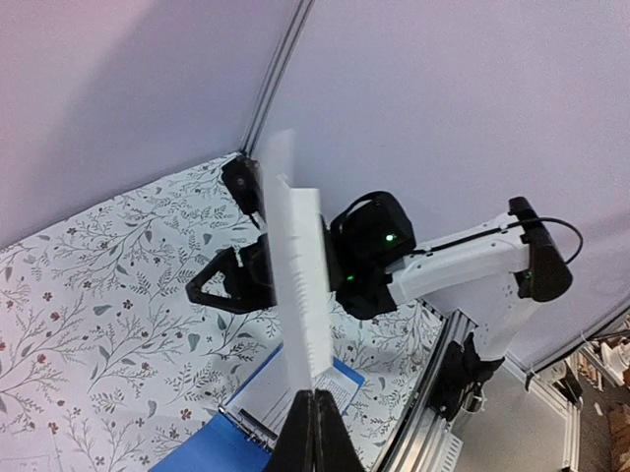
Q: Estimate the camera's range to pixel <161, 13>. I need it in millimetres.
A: 434 millimetres
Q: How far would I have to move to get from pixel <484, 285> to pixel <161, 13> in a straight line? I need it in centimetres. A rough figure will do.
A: 90 centimetres
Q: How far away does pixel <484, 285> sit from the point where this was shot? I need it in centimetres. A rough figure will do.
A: 75 centimetres
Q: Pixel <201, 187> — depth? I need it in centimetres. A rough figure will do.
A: 74 centimetres
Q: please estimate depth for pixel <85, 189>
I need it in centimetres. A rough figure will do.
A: 55 centimetres
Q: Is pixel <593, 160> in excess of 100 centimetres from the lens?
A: no
